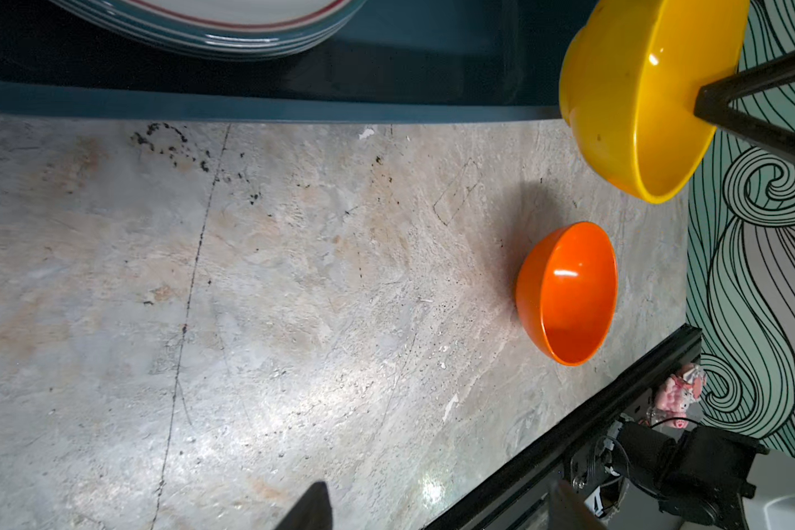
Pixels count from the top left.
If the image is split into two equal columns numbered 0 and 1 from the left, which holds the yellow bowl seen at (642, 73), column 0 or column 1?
column 1
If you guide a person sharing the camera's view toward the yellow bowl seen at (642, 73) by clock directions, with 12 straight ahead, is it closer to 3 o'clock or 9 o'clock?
3 o'clock
